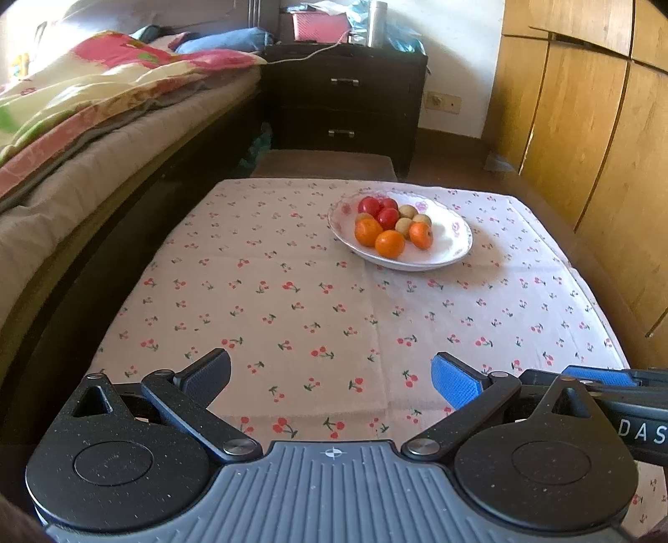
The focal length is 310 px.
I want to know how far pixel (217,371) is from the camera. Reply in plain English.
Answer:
Around 4.7 inches.
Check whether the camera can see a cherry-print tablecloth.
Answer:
yes
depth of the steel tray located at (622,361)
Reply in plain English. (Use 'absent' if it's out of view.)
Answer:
absent
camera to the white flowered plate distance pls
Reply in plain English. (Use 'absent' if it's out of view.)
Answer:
The white flowered plate sits about 14.7 inches away.
